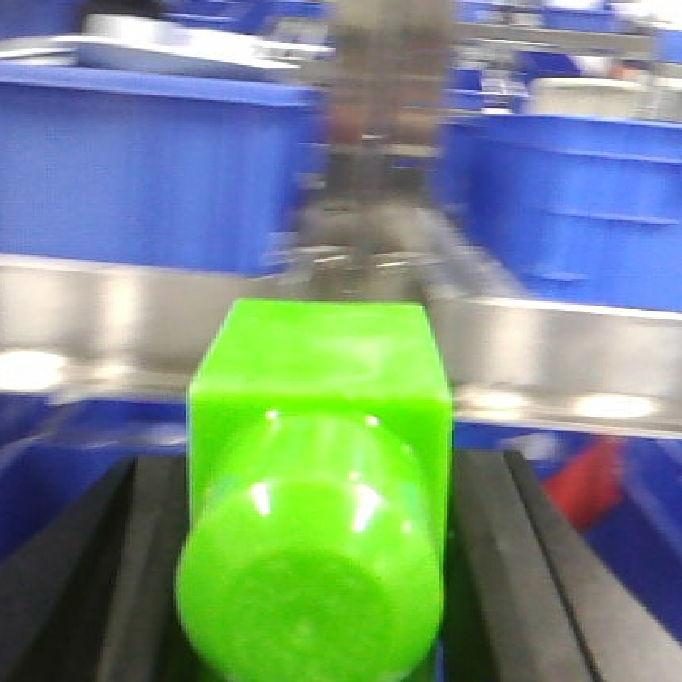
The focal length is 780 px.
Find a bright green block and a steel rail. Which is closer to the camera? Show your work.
Bright green block: pixel (316, 411), depth ≈ 9.3 cm
Steel rail: pixel (56, 318), depth ≈ 61.2 cm
Depths: 9.3 < 61.2
Answer: bright green block
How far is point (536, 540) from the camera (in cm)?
9.1
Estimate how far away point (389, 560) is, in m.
0.082
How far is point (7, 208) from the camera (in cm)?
62.3
